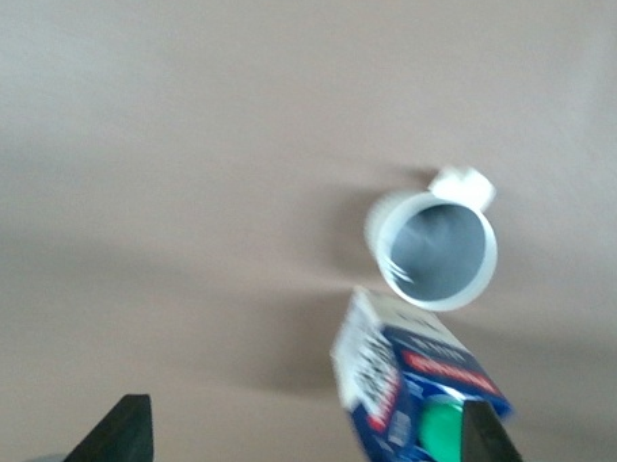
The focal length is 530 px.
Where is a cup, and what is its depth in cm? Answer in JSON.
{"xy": [431, 240], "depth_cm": 47.2}
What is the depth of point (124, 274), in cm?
45.7
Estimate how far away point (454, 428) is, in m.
0.273
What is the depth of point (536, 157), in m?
0.471
